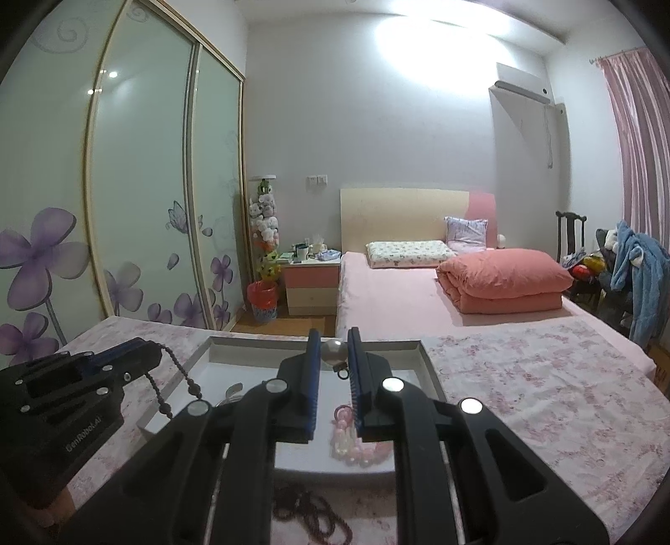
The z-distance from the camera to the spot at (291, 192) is 7.3 feet.
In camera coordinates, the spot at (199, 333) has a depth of 1.5 feet.
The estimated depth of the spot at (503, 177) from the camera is 6.7 feet.
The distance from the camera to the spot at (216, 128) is 5.3 feet.
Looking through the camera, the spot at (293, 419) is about 0.2 feet away.
